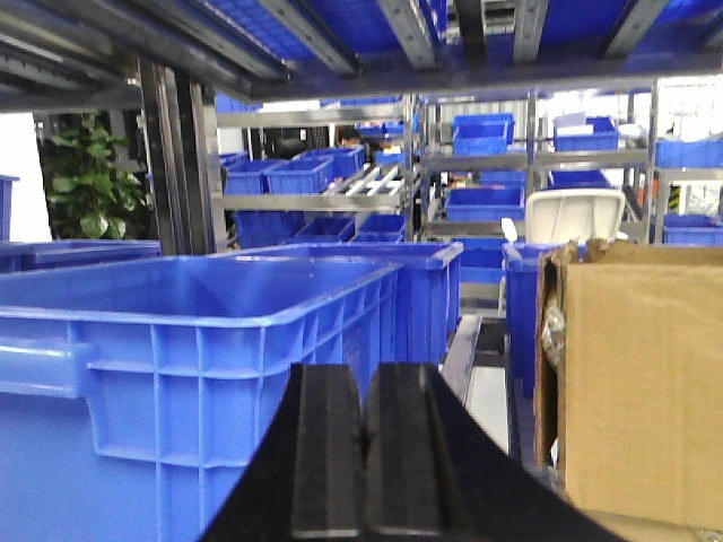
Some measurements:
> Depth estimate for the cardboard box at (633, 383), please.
About 34.2 centimeters.
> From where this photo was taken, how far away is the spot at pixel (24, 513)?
About 34.6 centimeters.
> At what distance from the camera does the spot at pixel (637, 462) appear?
About 34.3 centimeters.
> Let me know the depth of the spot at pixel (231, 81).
About 92.3 centimeters.
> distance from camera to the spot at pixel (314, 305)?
About 33.7 centimeters.
